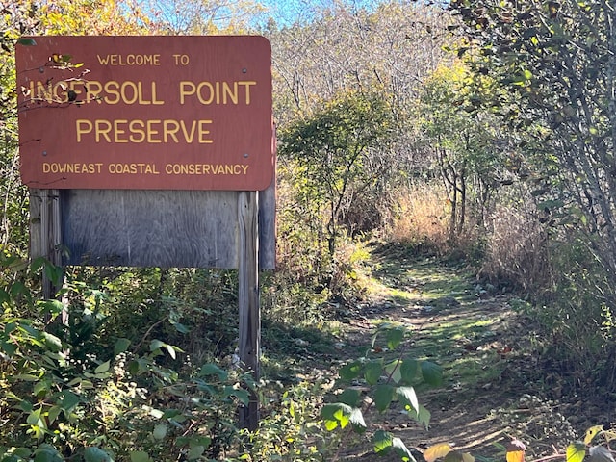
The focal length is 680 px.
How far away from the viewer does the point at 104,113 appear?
12.7 feet

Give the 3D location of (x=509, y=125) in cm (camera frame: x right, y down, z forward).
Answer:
(122, -64, 413)

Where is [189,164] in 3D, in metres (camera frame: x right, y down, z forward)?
(-0.67, -0.38, 3.87)

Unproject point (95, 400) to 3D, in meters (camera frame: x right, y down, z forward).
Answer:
(-0.92, 0.74, 2.96)

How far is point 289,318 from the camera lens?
6.68 metres

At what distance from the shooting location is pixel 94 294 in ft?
11.6

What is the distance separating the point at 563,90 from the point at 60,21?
10.6 ft

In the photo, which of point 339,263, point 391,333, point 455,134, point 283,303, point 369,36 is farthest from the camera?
point 369,36

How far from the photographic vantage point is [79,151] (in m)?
3.92

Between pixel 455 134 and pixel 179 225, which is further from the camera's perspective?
pixel 455 134

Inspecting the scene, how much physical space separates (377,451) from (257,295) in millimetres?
2007

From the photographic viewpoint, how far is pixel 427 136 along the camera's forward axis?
1244cm

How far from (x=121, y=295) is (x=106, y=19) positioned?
8.65 feet

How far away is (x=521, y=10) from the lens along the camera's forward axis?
3.67 meters

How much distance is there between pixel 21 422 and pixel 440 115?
8.17 meters

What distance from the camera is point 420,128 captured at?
41.1 feet

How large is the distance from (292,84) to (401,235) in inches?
364

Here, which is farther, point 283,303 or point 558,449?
point 283,303

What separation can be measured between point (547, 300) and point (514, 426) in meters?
2.31

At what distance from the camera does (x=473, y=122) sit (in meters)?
8.90

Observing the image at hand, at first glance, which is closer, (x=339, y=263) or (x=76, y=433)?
(x=76, y=433)

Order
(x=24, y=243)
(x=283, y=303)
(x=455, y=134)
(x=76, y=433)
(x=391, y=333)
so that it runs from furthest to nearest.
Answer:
(x=455, y=134), (x=283, y=303), (x=24, y=243), (x=76, y=433), (x=391, y=333)

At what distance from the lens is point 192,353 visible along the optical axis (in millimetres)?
5141
